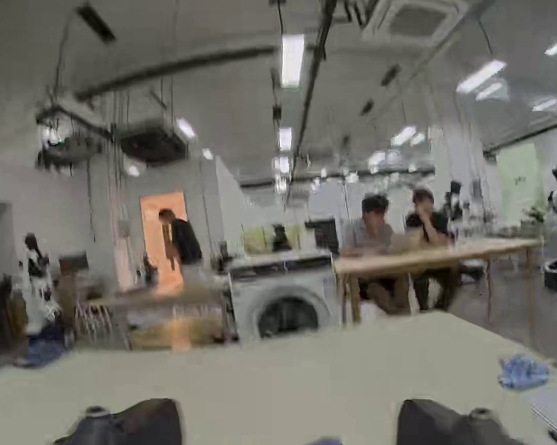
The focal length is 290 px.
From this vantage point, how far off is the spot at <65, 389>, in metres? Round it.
~0.67 m.
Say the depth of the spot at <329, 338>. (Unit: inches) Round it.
~38 in.
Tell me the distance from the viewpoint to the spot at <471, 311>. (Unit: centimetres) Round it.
~259 cm.
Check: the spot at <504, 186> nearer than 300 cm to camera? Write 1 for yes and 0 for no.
0
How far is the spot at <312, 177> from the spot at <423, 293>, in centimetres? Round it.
~708 cm.
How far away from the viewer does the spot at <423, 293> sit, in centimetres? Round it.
~218 cm.
